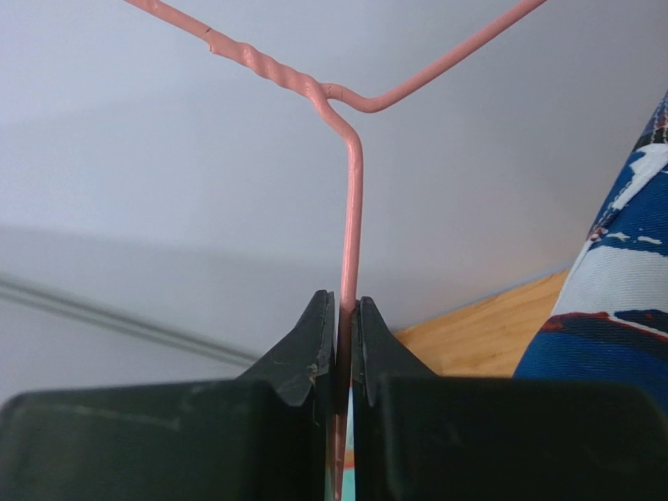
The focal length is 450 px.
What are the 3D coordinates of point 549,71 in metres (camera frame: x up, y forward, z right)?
(0.158, 0.387, 0.190)

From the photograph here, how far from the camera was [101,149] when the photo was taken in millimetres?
493

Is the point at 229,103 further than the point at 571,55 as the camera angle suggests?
Yes

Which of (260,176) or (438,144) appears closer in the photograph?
(438,144)

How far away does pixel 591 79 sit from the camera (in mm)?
391

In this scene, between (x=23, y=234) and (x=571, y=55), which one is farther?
(x=23, y=234)

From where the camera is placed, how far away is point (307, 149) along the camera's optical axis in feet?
1.568

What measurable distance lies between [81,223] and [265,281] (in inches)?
10.57

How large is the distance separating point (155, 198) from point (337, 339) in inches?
20.17

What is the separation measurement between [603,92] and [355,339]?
42.2cm

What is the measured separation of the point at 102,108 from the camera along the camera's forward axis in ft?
1.462

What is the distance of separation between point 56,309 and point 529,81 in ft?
2.644

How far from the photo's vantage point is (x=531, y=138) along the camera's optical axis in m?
0.450

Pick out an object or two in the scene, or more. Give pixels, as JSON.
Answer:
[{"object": "pink hanger", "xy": [355, 199]}]

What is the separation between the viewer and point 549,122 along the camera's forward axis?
43.2 centimetres

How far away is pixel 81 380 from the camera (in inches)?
30.83

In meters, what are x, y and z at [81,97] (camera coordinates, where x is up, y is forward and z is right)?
(0.148, 0.435, -0.243)

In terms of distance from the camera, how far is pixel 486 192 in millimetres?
520
